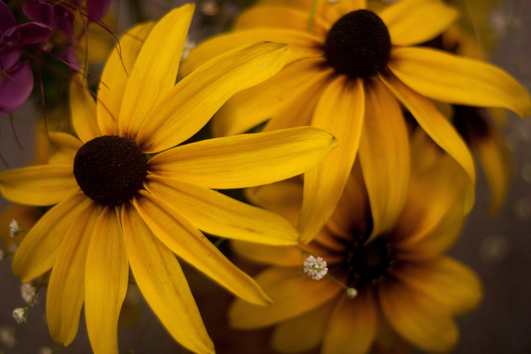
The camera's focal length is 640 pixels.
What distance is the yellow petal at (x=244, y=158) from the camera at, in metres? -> About 0.139 m.
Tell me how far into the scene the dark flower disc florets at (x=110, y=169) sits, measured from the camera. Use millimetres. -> About 140 mm.
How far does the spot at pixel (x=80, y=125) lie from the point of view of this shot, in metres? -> About 0.160 m.
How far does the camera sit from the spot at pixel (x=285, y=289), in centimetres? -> About 17.2 cm.
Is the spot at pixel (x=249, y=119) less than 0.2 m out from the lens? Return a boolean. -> True
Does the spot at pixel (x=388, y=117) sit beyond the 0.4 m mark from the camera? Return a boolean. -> False
